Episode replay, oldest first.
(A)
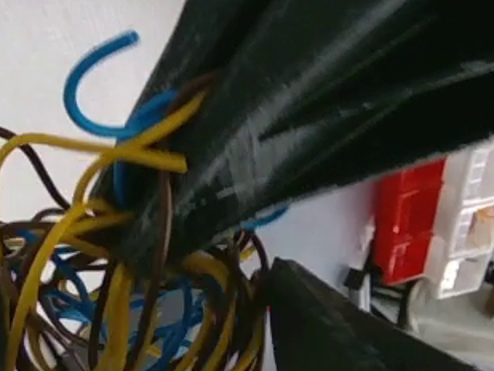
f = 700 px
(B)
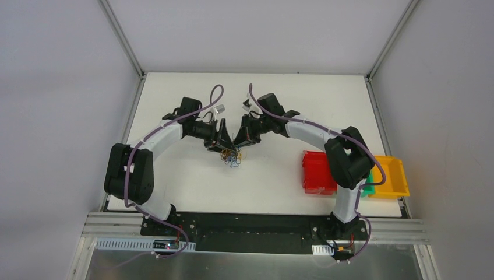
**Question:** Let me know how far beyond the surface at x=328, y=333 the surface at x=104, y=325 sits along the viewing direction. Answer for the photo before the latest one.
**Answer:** 3.0 centimetres

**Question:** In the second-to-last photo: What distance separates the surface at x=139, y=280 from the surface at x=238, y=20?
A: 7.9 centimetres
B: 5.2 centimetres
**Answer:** B

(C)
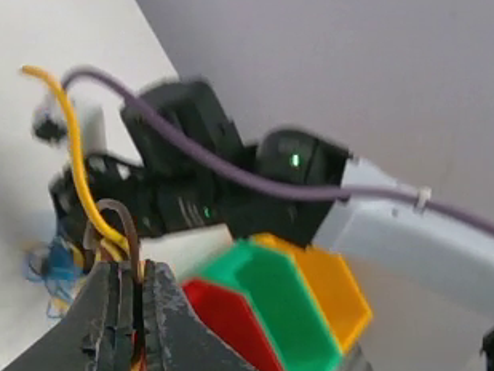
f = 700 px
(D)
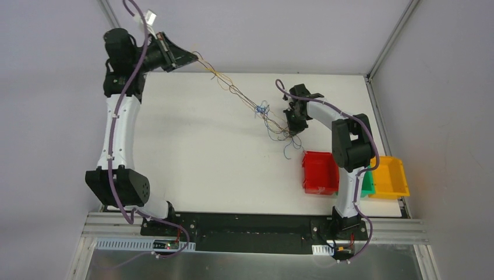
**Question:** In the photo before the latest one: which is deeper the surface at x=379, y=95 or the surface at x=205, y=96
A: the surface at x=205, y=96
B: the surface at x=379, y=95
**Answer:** B

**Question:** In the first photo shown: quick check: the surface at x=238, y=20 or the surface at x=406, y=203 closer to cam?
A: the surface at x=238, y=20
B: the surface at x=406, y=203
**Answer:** A

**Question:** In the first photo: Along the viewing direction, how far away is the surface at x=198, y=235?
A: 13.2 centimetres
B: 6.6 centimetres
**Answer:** A

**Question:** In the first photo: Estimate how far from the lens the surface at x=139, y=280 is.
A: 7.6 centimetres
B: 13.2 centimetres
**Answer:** B

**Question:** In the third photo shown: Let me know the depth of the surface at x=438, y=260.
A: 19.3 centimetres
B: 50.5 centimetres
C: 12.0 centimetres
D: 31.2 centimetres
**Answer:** B

